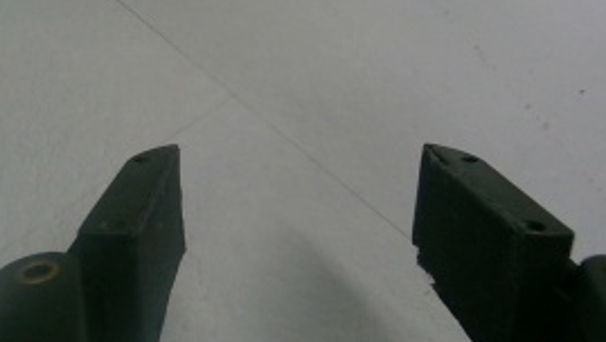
1. Give the depth of point x=12, y=322 relative to the camera.
[a] 5.5 cm
[b] 24.8 cm
[c] 52.4 cm
[d] 11.7 cm
[a] 5.5 cm
2. Give the depth of point x=339, y=154 relative to the camera.
[a] 68.0 cm
[b] 33.2 cm
[c] 16.2 cm
[d] 7.9 cm
[c] 16.2 cm
3. Give the depth of point x=460, y=250 relative to the camera.
[a] 8.6 cm
[b] 4.2 cm
[a] 8.6 cm
4. Give the depth of point x=390, y=334 relative to the camera.
[a] 13.1 cm
[b] 103.9 cm
[c] 26.2 cm
[d] 52.1 cm
[a] 13.1 cm
